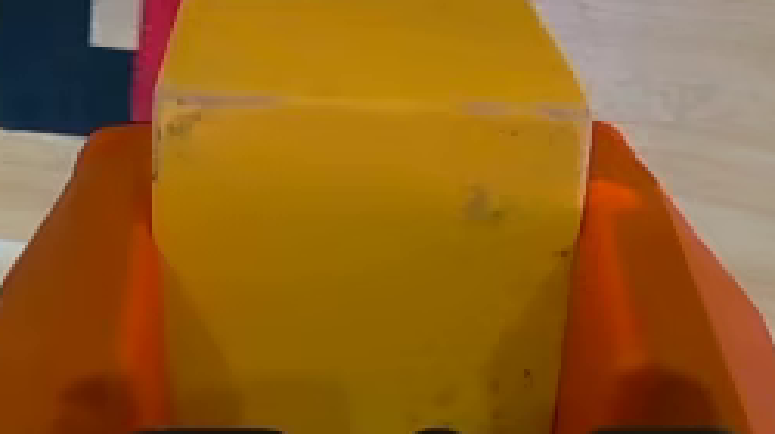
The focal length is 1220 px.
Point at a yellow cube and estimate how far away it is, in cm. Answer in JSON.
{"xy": [373, 150], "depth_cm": 12.1}
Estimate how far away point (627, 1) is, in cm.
22.3
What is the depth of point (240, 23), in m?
0.14
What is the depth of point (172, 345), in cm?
13.0
